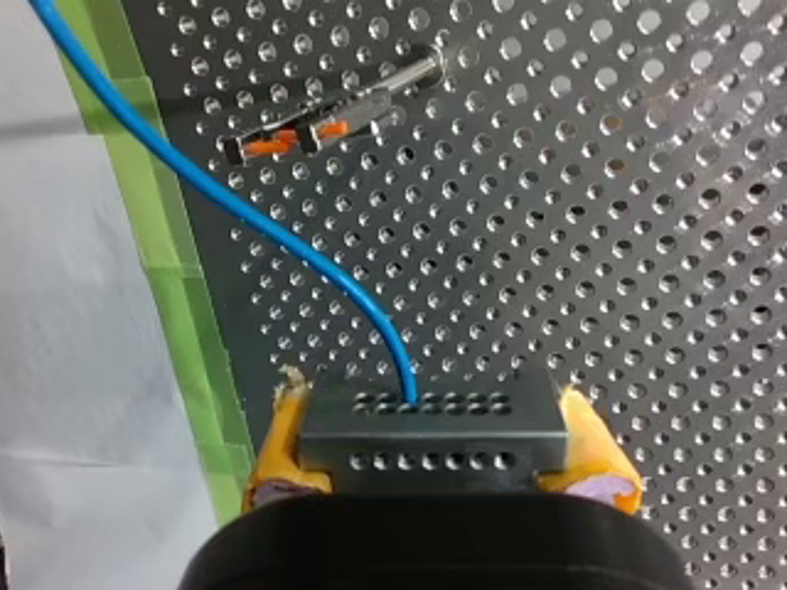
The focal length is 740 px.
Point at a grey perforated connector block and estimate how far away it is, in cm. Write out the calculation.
Location: (431, 416)
Edges: (300, 446), (563, 425)
Apparent size = √((563 - 300)² + (446 - 425)²) = 264 px
True size ≈ 4.0 cm
Depth = focal length × true size / apparent size = 740 × 4.0 / 264 = 11.2 cm
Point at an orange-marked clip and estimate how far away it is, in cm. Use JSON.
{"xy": [325, 121], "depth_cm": 20.9}
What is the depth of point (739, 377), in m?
0.375
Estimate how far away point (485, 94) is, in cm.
34.9
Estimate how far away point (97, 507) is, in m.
0.577
